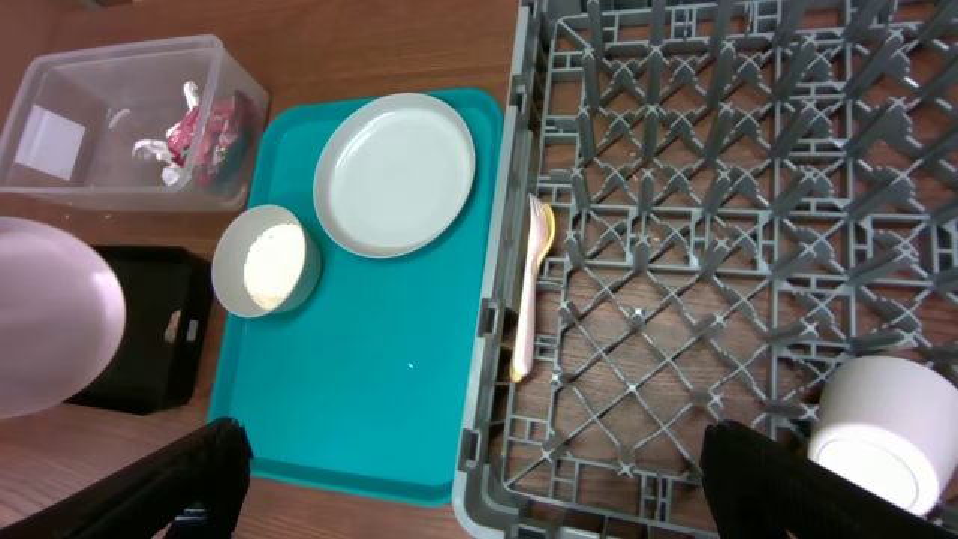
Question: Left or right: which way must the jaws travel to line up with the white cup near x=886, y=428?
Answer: right

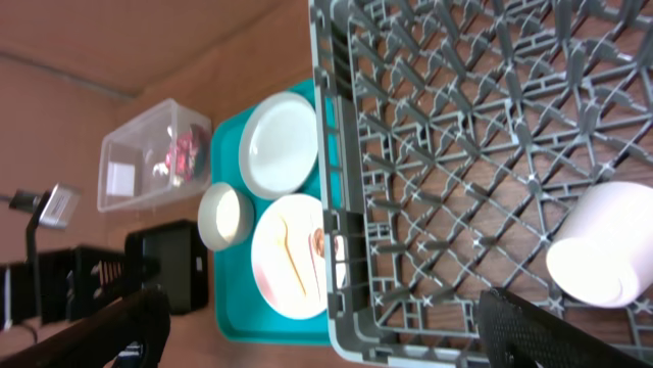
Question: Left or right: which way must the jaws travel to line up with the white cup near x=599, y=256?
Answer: right

